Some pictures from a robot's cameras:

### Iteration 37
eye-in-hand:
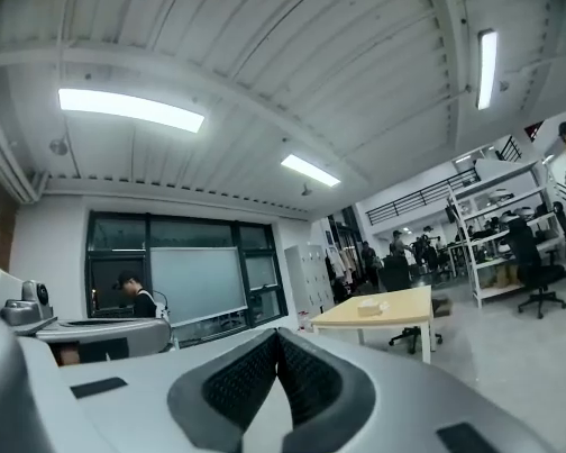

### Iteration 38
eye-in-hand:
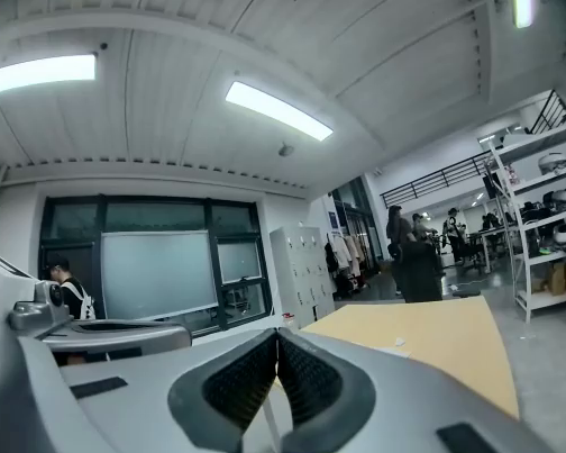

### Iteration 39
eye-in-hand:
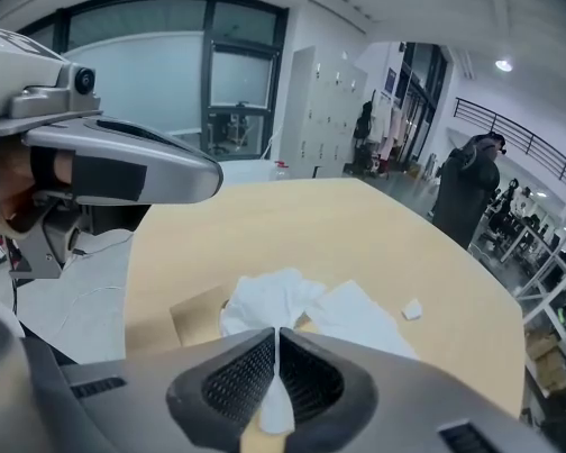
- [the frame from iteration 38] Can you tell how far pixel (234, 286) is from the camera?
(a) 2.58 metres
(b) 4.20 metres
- a
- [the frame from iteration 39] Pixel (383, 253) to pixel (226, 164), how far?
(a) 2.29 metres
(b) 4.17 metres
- a
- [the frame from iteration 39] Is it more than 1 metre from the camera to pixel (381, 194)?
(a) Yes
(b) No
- b
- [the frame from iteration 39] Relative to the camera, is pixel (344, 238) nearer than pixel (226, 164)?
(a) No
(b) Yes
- b
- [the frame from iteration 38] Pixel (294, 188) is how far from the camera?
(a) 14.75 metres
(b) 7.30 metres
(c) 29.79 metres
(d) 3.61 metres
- d
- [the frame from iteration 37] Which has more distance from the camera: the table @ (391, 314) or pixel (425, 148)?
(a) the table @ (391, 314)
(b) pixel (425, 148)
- b
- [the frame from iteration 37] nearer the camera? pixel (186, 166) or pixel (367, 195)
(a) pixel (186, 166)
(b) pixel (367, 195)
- a
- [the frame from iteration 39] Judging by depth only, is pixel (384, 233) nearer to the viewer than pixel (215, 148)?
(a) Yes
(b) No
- a
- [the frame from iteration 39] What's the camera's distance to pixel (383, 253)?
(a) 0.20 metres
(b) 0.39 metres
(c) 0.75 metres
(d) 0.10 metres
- b
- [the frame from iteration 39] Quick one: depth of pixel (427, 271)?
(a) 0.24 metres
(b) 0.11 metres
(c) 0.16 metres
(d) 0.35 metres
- d
